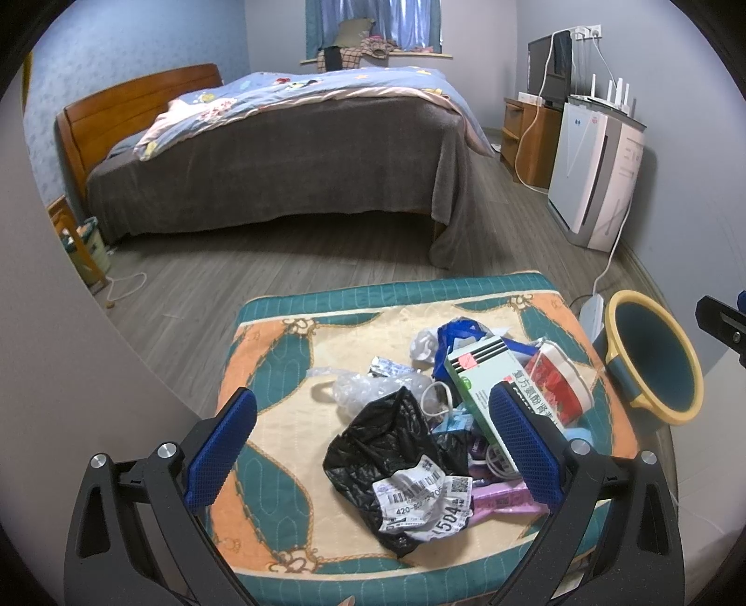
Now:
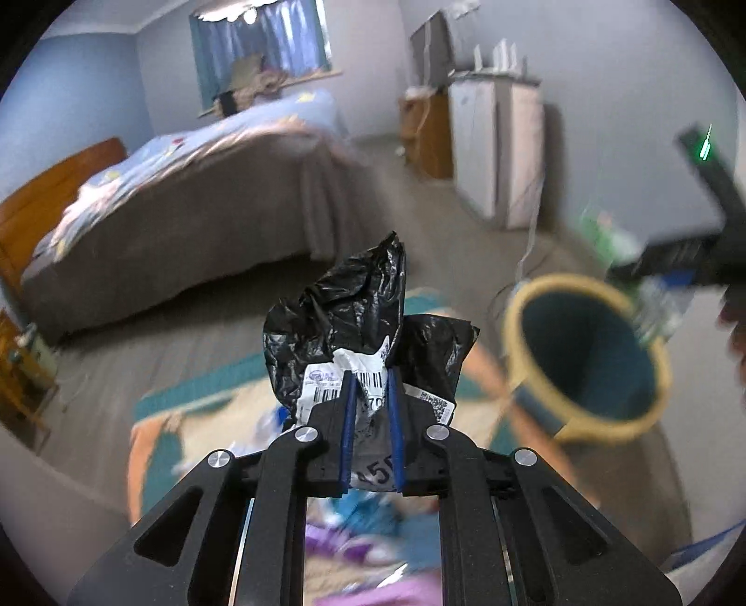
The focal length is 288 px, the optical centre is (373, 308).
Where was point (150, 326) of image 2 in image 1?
[230, 243]
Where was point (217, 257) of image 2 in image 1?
[331, 193]
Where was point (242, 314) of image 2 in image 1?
[337, 254]
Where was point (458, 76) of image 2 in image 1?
[576, 97]
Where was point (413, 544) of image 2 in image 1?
hidden
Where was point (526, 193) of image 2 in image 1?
[611, 222]
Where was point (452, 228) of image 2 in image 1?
[540, 232]
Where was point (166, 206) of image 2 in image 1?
[290, 132]
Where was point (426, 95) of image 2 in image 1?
[537, 104]
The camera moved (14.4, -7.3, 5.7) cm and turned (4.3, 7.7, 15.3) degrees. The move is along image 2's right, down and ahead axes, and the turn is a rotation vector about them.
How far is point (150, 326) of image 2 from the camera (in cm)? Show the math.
In image 1: (230, 243)
Lens distortion: too large to triangulate
Estimated depth ≈ 87.1 cm
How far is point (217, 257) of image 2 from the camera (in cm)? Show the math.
In image 1: (331, 193)
Lens distortion: too large to triangulate
Estimated depth ≈ 74.5 cm
